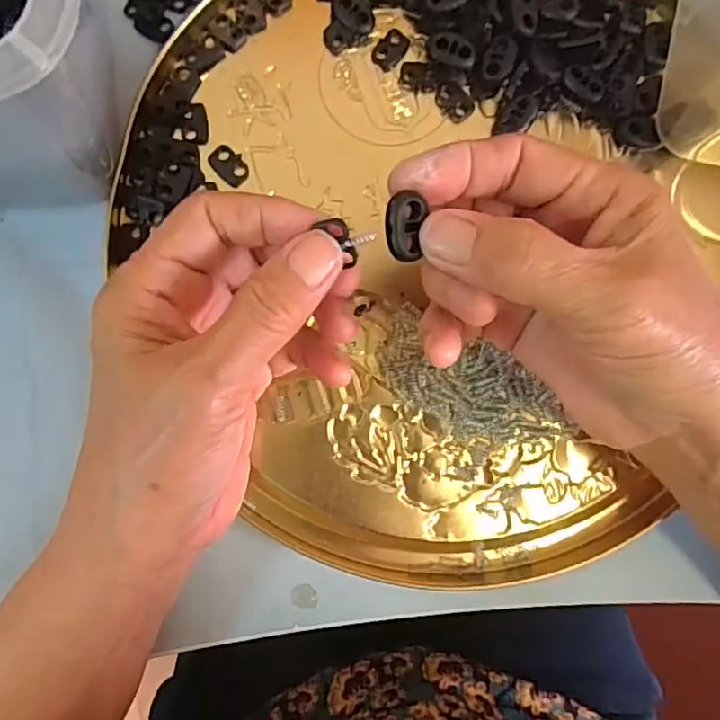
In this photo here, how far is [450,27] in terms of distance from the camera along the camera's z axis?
271 millimetres

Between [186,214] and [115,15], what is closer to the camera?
[186,214]

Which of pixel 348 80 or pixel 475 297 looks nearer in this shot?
pixel 475 297

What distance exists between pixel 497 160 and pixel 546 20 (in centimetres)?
12.4

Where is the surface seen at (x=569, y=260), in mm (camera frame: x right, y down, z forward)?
(61, -29, 175)

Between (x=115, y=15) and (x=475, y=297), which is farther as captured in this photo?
(x=115, y=15)

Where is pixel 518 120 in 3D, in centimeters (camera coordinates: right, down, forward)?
(7.2, -10.9, 27.3)

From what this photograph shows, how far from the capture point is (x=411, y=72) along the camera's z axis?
278 mm

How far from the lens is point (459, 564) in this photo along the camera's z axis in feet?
0.87

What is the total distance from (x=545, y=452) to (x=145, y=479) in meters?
0.18

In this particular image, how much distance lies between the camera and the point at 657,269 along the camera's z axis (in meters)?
0.18

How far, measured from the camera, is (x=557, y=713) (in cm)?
34.7

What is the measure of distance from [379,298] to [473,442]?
0.257ft

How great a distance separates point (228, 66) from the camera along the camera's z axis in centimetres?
27.0

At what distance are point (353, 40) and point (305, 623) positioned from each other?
10.56 inches

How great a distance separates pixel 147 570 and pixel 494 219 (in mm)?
156

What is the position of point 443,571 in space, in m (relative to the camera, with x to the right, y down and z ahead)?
(0.038, 0.096, 0.266)

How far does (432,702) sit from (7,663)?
0.726ft

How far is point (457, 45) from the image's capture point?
0.27 m

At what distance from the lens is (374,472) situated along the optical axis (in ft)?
0.88

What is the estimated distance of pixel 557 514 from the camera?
0.893 feet
